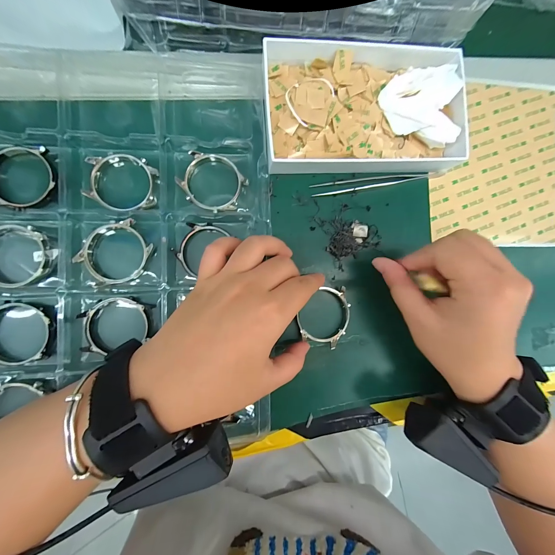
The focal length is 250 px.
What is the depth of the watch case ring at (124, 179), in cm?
19.8
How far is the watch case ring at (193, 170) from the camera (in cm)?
20.7
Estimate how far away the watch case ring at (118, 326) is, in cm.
19.5
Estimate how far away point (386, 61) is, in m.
0.205
